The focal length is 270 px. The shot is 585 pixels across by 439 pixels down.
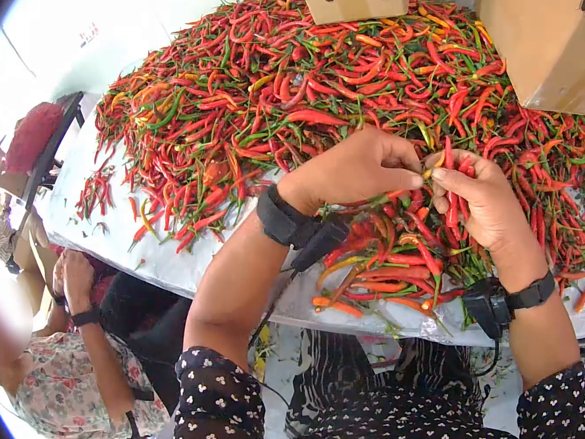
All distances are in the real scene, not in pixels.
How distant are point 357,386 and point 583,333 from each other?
0.388 metres

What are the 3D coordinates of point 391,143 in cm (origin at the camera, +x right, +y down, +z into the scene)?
(9.3, -7.4, 23.6)

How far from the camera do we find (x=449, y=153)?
0.224m

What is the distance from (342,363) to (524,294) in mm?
367

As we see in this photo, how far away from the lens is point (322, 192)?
0.780ft

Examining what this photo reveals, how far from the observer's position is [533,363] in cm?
16.4

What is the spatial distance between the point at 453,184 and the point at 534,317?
0.167 m

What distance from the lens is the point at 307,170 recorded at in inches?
9.38

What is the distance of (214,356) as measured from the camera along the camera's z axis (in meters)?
0.228

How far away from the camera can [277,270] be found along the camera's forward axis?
292 mm

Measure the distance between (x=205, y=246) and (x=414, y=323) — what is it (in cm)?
29.5

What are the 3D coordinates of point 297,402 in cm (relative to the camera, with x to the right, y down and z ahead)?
(-1.3, 33.7, 41.6)

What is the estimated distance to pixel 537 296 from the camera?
0.174 meters

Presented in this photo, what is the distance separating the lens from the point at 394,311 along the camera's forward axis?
0.896ft

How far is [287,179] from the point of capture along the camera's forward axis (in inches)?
9.60

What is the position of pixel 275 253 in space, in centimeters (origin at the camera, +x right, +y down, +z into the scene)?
(-1.8, 3.5, 28.3)

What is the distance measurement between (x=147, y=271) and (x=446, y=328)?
443mm

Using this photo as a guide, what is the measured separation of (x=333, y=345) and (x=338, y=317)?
0.241m
